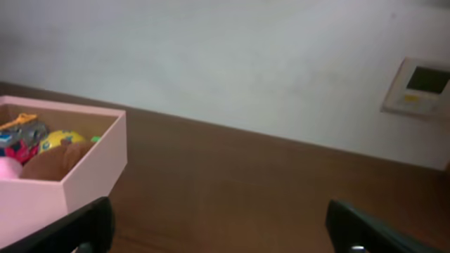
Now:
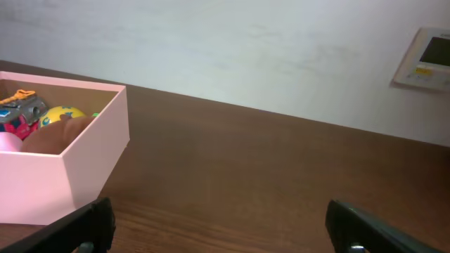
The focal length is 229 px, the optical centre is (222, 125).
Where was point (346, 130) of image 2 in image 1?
[340, 153]
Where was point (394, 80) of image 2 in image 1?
[384, 106]
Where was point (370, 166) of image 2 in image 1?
[364, 190]
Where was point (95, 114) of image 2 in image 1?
[94, 139]
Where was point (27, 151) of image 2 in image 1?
[28, 177]
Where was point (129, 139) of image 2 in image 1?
[127, 162]
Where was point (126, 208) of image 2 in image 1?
[122, 234]
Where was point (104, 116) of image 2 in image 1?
[104, 142]
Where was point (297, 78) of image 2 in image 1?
[291, 102]
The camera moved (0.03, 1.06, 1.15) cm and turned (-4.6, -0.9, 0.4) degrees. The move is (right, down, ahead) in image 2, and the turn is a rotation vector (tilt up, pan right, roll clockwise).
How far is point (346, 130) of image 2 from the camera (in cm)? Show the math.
Same point in image 1: (340, 153)
Lens distortion: small
Corrected for the turn = (340, 153) rotated by (4.6, 0.9, -0.4) degrees = (344, 134)
Disparity in y = 134 - 130 = 4 px, too small to triangulate
Depth by eye: about 59.7 cm
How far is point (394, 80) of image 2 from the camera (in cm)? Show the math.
Same point in image 1: (384, 106)
Lens distortion: small
Corrected for the turn = (384, 106) rotated by (4.6, 0.9, -0.4) degrees = (391, 86)
Disparity in y = 86 - 80 = 6 px, too small to triangulate
Depth by eye: about 54.7 cm
